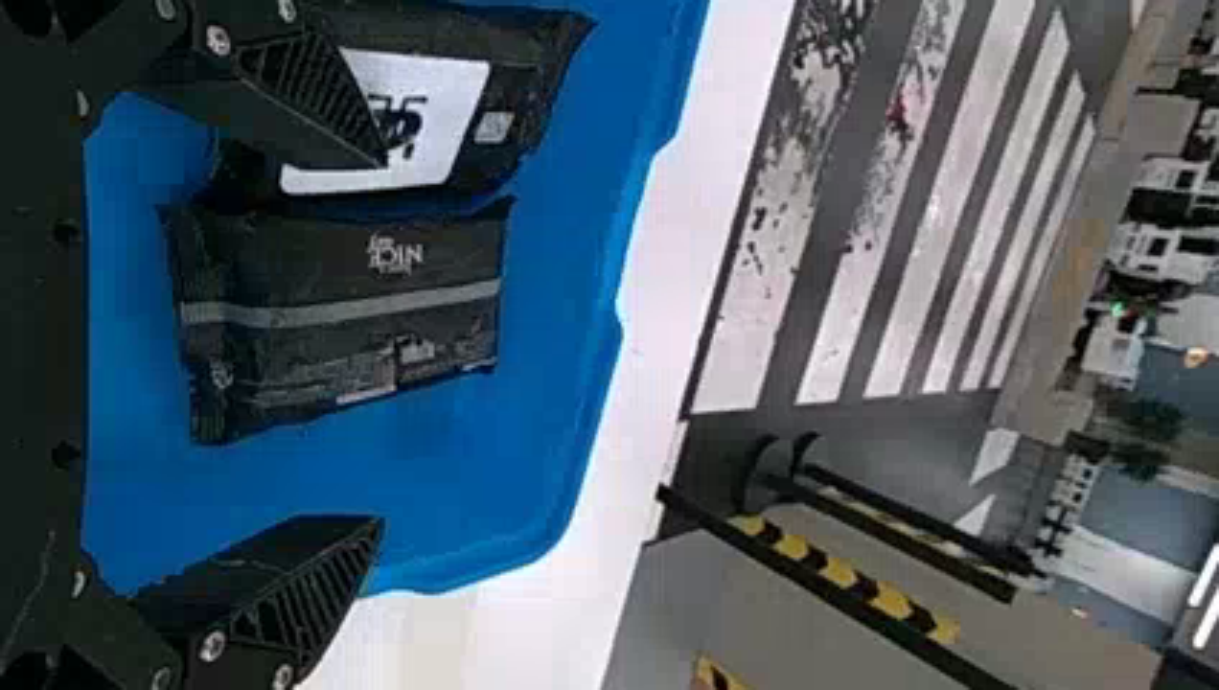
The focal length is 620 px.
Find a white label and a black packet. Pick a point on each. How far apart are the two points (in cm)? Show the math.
White label: pixel (421, 90), depth ~ 21.0 cm
Black packet: pixel (340, 311), depth ~ 22.4 cm
Difference across the image ~ 8.1 cm
Depth difference = 22.4 - 21.0 = 1.4 cm
Straight-line distance = sqrt(difference across the image**2 + depth difference**2) = sqrt(8.1**2 + 1.4**2) = 8.2 cm
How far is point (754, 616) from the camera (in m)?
2.36
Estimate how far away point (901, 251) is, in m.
2.81
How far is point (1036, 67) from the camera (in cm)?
340.1
